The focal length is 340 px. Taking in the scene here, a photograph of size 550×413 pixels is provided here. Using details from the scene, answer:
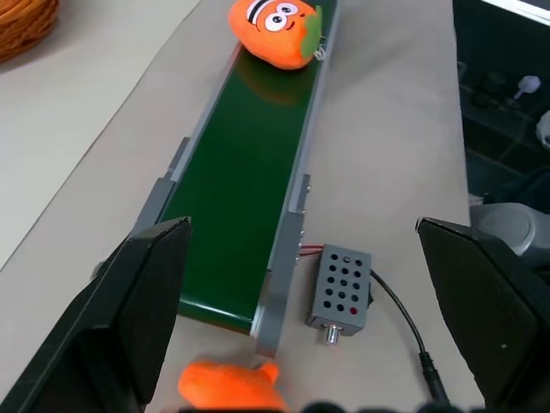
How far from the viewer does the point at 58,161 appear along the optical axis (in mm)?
331

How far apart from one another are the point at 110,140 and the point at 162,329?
1.055 ft

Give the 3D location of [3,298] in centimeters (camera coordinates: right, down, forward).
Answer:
(-21.1, 7.0, 25.9)

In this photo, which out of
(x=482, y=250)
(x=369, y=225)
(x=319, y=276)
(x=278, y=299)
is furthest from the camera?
(x=369, y=225)

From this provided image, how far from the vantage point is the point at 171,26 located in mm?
453

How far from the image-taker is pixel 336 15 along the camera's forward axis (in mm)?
415

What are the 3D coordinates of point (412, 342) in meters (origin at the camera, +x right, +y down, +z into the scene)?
(0.107, 0.105, 0.263)

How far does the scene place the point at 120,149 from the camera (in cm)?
34.4

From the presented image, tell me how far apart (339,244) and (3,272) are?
0.915 feet

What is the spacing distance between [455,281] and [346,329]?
0.177 m

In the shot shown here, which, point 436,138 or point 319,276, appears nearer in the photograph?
point 319,276

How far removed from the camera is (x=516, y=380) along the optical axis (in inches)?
2.54

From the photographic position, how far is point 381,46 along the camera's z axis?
0.472 metres

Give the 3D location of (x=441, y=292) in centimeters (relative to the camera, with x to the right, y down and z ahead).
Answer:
(4.5, 2.3, 9.1)

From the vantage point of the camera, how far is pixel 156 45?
0.431 metres

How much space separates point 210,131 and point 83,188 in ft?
0.448

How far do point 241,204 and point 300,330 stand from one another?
108 mm

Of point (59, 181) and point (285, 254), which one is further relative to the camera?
point (59, 181)

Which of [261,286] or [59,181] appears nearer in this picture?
[261,286]

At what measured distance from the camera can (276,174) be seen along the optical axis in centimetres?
26.6

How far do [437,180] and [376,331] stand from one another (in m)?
0.181

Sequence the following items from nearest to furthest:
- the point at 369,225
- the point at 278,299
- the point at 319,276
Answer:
the point at 278,299
the point at 319,276
the point at 369,225

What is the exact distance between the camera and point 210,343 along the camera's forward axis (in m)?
0.250
